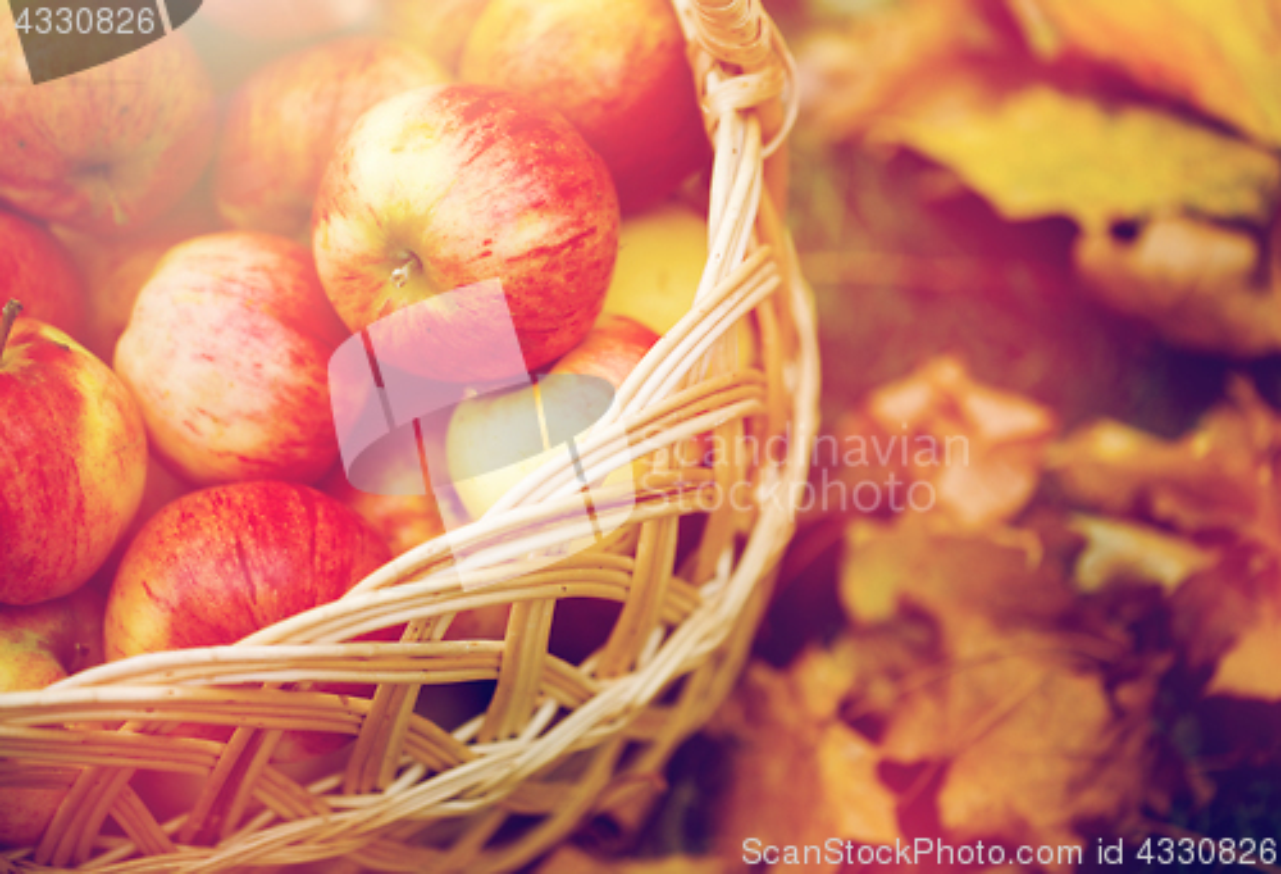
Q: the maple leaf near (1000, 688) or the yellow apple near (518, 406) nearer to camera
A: The yellow apple
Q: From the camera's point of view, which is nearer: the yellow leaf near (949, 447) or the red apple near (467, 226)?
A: The red apple
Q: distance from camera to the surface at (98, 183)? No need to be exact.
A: 9 in
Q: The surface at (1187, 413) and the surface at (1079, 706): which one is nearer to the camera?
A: The surface at (1079, 706)
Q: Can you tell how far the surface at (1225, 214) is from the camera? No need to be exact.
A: 12 in
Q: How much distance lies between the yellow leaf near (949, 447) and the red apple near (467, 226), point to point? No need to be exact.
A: 8 in
